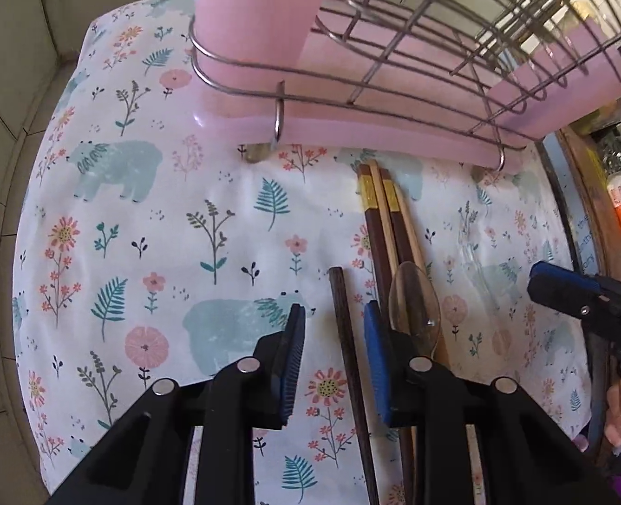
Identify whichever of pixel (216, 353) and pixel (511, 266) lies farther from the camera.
Pixel (511, 266)
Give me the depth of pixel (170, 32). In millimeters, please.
~150 millimeters
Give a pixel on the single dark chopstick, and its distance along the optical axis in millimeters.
(345, 350), 139 millimeters
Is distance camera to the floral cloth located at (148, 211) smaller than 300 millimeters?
Yes
